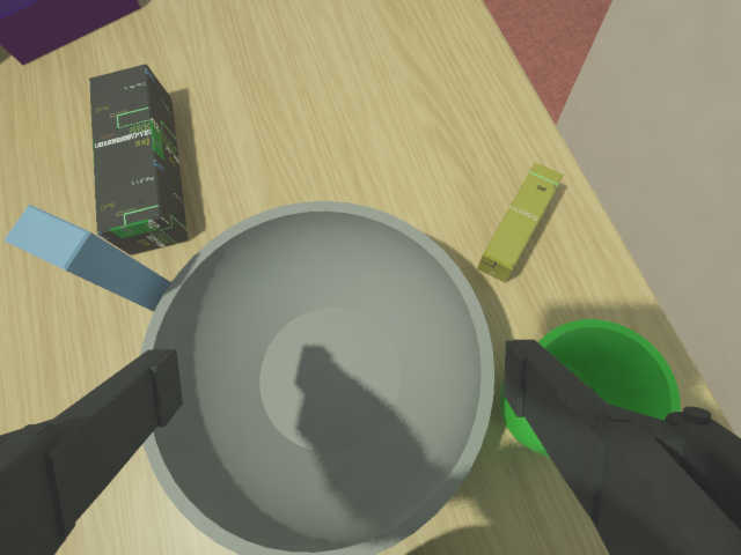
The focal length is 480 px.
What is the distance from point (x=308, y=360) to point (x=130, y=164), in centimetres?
12.7 centimeters.
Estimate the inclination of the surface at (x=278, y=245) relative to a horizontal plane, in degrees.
63 deg.
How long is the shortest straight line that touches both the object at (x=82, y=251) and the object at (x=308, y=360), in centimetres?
0.4 centimeters.
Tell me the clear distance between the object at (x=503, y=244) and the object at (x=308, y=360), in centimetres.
2.4 centimeters.
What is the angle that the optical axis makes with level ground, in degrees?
71 deg.
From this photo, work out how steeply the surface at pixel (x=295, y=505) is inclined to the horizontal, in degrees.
47 deg.
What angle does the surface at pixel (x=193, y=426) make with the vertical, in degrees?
33 deg.
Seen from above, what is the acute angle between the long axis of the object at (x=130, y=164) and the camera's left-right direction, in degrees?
77 deg.
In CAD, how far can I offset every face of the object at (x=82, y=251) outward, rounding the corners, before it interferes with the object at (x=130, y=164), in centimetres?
2.0 centimeters.
